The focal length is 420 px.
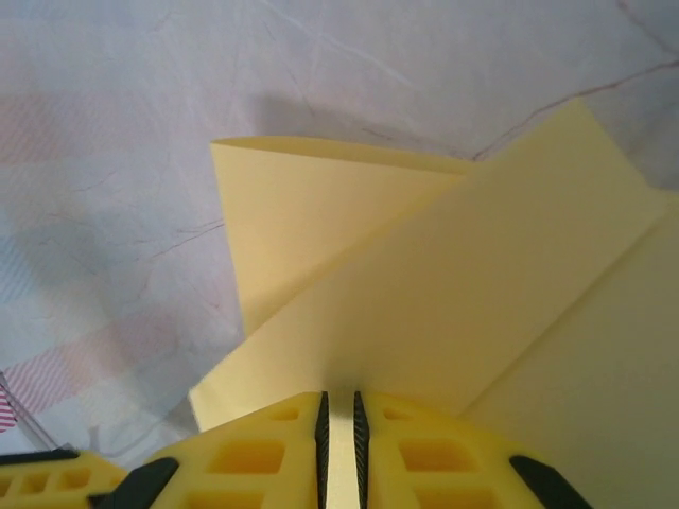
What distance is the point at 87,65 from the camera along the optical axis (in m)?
0.13

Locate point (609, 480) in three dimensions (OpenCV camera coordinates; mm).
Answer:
(46, 38, 70)

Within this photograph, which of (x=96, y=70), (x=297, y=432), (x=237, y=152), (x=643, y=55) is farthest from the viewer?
(x=96, y=70)

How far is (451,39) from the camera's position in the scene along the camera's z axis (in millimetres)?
63

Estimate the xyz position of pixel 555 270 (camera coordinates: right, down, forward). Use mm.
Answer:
(33, 2, 62)

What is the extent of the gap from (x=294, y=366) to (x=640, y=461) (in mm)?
70

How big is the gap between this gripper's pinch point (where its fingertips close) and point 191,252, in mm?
70

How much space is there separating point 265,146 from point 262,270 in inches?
1.21

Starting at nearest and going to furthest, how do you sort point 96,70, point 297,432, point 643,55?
point 643,55, point 297,432, point 96,70

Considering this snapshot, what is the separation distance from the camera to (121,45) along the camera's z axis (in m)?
0.12

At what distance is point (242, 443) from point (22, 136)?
19.9 cm

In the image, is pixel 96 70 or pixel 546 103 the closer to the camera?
pixel 546 103

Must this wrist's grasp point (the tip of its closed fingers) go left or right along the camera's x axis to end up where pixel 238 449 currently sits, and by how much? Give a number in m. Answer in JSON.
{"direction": "left", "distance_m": 0.018}

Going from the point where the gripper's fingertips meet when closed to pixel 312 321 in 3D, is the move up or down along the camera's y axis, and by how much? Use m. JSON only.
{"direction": "up", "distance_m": 0.020}

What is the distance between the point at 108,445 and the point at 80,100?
24.1 cm

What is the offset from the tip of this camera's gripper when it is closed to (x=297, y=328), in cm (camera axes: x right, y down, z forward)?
(-1.0, -1.8, 0.7)

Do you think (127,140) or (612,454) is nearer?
(612,454)

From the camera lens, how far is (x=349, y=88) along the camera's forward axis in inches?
3.01

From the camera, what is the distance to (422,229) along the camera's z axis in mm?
72

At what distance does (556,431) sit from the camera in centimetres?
7.2

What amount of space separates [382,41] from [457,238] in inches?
1.39

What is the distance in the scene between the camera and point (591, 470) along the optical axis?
7.1 cm

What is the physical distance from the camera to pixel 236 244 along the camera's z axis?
10.6 cm

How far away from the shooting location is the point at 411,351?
0.08 m

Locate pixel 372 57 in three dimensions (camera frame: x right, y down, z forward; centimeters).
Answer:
(0.7, -3.4, 7.2)

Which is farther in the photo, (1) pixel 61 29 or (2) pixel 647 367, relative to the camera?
(1) pixel 61 29

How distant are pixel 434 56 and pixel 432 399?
62mm
